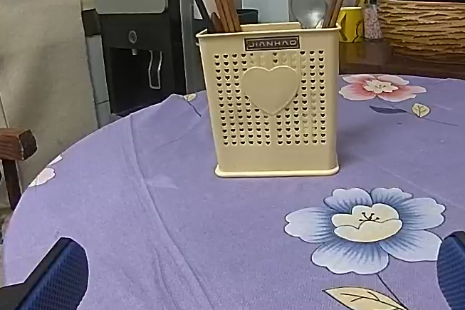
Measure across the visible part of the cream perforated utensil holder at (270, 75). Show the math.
True size ≈ 12.9 cm
Edge pixels: (208, 101), (335, 98)
Size in the image = √((335 − 208)² + (101 − 98)²) = 127 px
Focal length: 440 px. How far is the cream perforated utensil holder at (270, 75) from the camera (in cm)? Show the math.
Distance = focal length × true size / size in the image = 440 × 12.9 / 127 = 44.7 cm
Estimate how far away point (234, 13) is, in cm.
47.9
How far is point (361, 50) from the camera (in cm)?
116.0
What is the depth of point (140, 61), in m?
1.172
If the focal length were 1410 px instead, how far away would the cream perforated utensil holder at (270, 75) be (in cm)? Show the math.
Distance = focal length × true size / size in the image = 1410 × 12.9 / 127 = 143.2 cm
